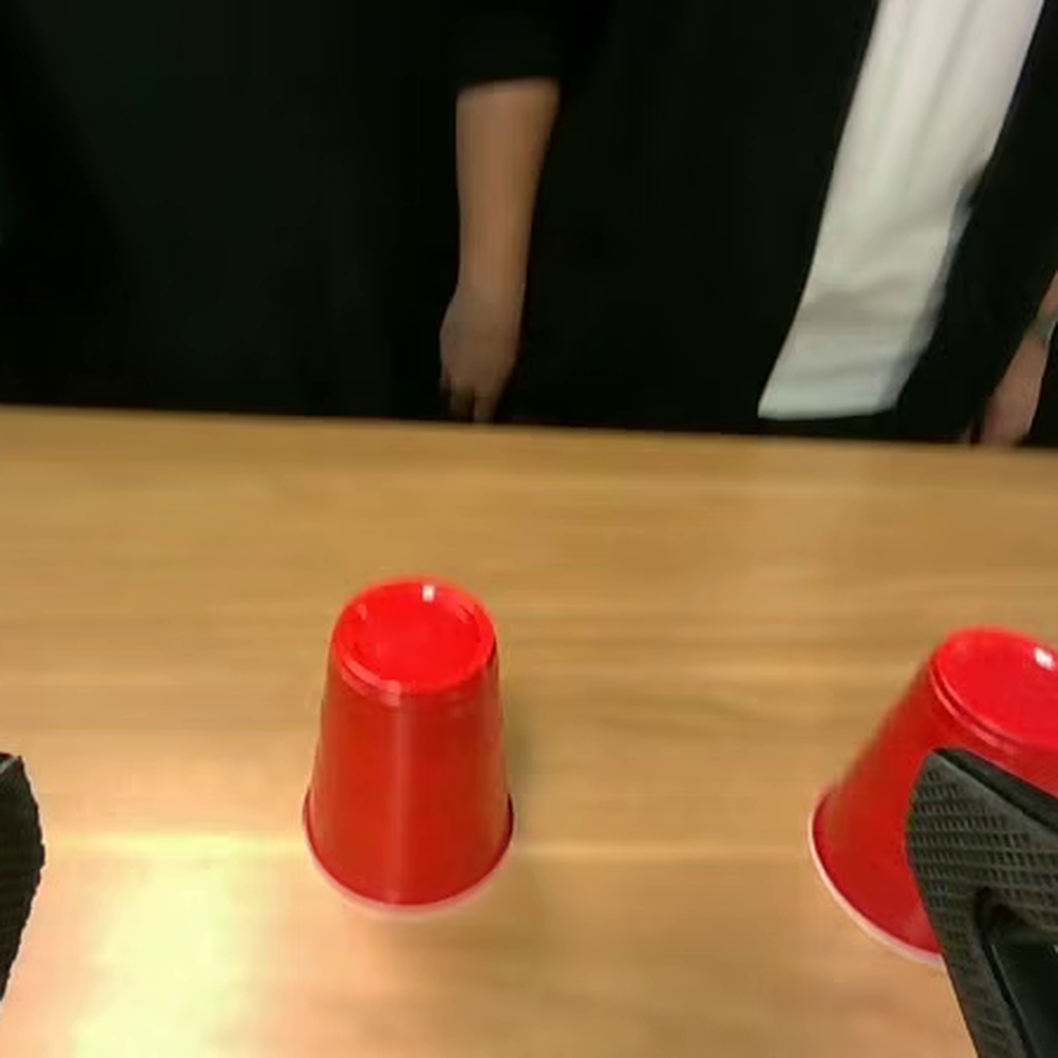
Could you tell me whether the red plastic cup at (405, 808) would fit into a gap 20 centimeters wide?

Yes.

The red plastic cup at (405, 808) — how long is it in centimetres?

13 centimeters.

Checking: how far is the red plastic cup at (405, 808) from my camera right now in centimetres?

35 centimeters.

